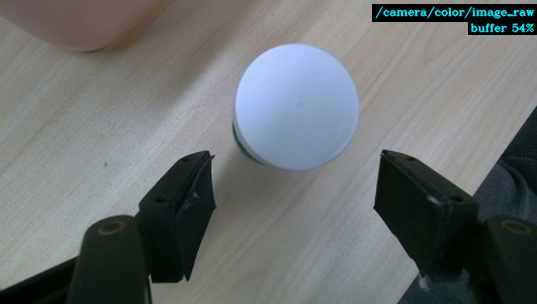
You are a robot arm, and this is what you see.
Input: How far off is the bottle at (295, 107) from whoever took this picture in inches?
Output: Roughly 3 inches.
